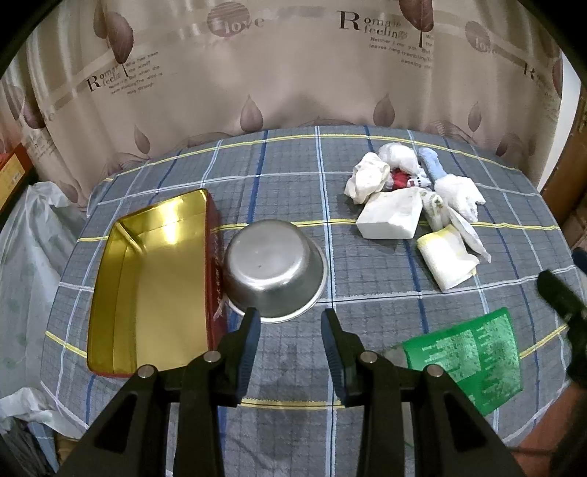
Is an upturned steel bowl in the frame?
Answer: Yes.
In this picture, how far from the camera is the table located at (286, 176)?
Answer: Approx. 35.5 centimetres.
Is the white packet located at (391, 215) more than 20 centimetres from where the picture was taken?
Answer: Yes.
